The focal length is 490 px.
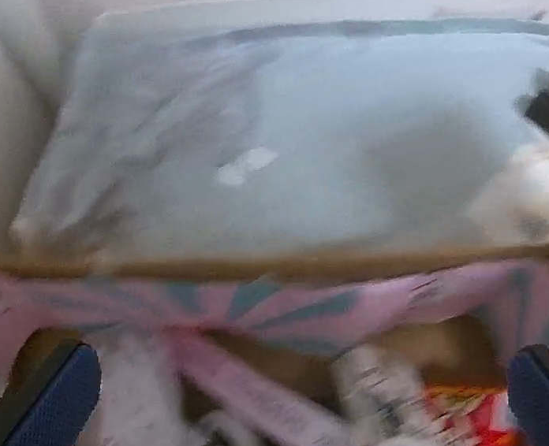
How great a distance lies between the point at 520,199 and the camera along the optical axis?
32.9 centimetres

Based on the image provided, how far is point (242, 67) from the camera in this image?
357mm

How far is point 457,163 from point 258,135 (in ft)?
0.505

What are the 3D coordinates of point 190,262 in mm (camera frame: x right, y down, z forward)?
(-36, 17, 207)

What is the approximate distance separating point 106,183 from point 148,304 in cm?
13.0

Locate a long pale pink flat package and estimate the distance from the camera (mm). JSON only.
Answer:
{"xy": [273, 404], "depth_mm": 234}

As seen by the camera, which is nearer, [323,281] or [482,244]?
[323,281]

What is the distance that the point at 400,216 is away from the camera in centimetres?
34.3

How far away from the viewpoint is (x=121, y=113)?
0.340 meters

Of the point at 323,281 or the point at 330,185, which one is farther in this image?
the point at 330,185

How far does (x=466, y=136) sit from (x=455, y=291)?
0.594 feet

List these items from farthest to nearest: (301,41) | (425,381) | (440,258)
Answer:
1. (301,41)
2. (425,381)
3. (440,258)

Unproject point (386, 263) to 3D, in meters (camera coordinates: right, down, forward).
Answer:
(0.046, 0.017, 0.194)

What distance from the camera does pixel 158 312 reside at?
237mm

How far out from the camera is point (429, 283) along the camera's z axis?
0.677 feet

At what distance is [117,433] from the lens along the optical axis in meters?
0.230

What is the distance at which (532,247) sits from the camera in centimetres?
19.6

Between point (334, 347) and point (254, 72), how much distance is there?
21.2cm
